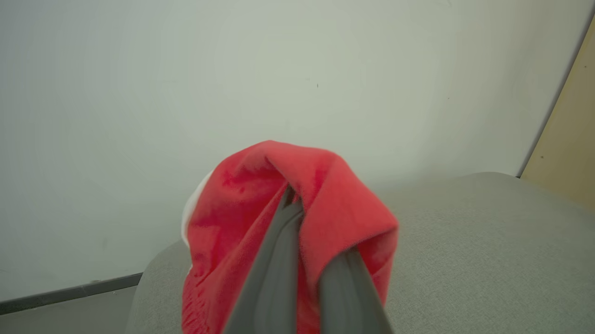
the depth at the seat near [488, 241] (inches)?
Maybe 17.8 inches.
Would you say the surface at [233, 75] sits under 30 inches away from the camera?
Yes.
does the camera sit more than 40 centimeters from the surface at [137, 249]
Yes.
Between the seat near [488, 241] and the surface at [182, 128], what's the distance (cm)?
My estimate is 72.7 centimeters.
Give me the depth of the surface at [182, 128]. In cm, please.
Looks like 57.4 centimeters.
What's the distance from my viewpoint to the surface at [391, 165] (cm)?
Approximately 78.6 centimeters.
